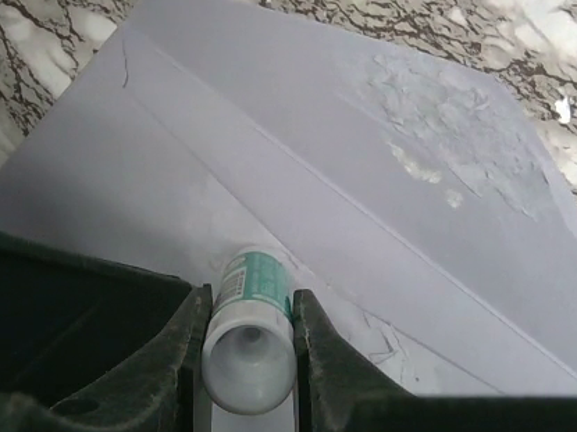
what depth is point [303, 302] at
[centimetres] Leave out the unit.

13.3

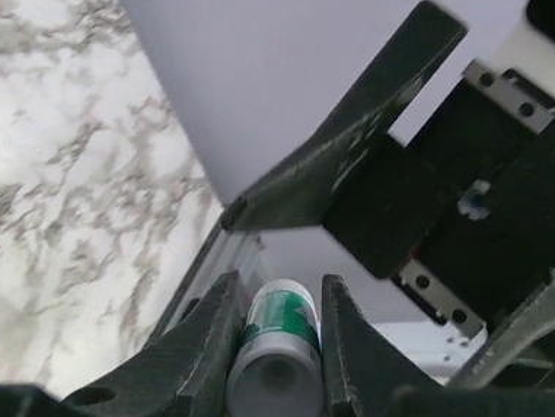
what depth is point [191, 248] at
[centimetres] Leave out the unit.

73.5

